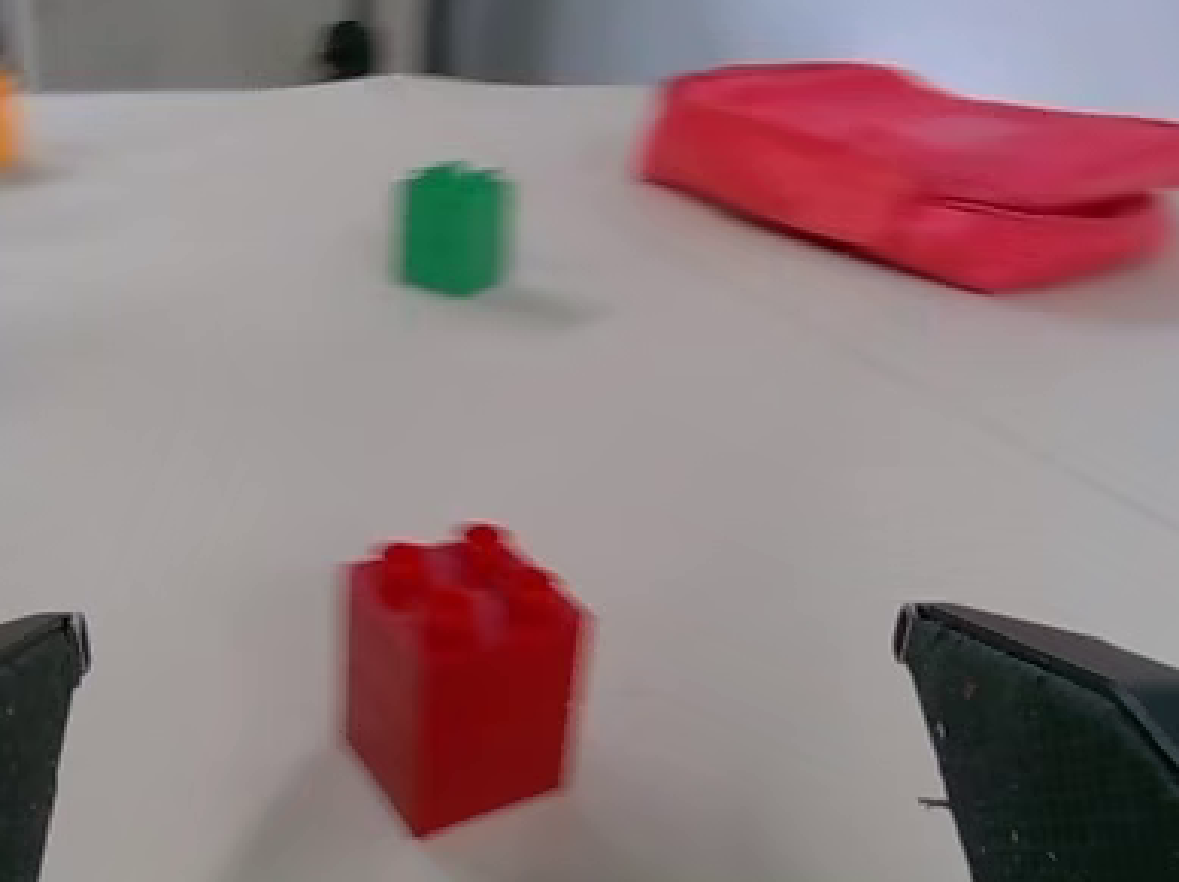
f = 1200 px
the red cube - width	4.1 cm.
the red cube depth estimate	18.6 cm.
